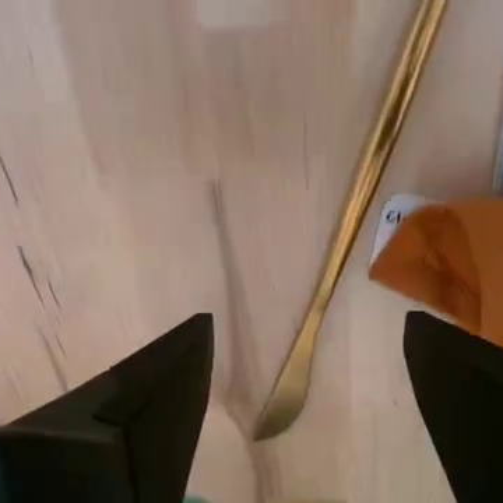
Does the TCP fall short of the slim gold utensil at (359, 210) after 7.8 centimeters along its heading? no
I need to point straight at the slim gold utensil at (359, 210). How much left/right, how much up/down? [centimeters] right by 1.9, then up by 1.8
